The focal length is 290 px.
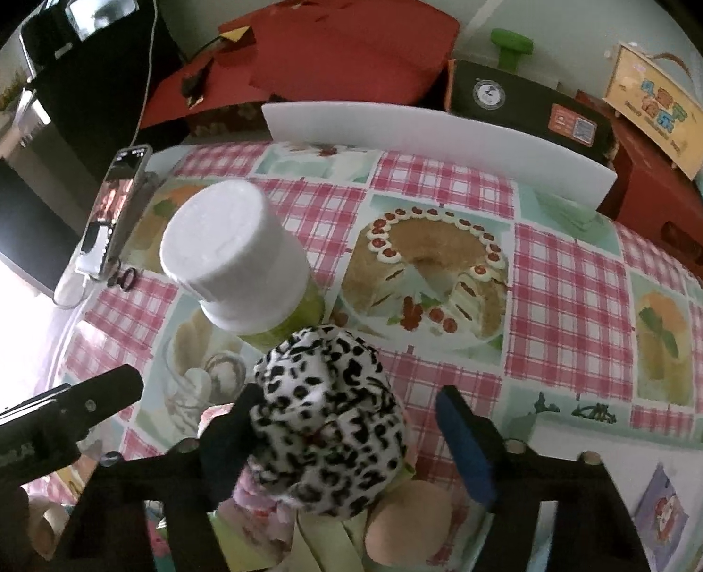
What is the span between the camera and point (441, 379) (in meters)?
0.16

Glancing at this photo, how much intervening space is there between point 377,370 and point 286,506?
2.95 inches

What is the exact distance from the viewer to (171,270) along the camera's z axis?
0.304ft

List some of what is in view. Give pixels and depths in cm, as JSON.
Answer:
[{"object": "white bottle", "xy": [235, 256], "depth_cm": 9.1}, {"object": "white board", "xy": [438, 138], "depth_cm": 25.5}, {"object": "checked tablecloth", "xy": [570, 298], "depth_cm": 16.9}, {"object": "leopard-print scrunchie", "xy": [329, 416], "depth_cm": 9.1}]

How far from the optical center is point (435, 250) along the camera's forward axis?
0.20m

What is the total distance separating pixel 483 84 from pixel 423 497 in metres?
0.31

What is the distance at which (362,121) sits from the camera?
0.27 meters

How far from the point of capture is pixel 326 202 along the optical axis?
9.01 inches

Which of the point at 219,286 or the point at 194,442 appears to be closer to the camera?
the point at 194,442

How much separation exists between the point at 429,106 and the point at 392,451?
29.1 cm

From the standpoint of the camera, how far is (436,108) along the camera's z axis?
241 mm

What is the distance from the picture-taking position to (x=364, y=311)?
185mm

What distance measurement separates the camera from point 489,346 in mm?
163

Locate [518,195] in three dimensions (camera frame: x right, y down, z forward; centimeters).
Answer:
(14.4, -8.1, 21.3)

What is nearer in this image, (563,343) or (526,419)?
(526,419)

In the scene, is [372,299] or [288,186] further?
[288,186]

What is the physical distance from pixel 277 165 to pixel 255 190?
179 mm

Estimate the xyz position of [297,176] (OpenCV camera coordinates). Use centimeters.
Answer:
(-4.8, -10.0, 24.8)
